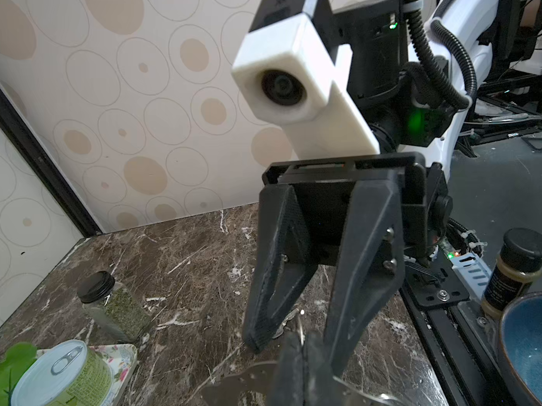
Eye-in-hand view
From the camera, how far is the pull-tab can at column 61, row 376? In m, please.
0.338
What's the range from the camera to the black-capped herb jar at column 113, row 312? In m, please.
0.397
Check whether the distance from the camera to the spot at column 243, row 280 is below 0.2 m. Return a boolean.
false
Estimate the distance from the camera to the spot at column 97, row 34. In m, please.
0.552
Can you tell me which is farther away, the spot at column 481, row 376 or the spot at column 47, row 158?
spot at column 47, row 158
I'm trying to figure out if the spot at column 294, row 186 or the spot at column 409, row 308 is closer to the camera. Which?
spot at column 294, row 186
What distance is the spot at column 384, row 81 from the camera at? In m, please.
0.175
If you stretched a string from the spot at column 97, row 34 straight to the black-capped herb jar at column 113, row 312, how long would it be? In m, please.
0.498
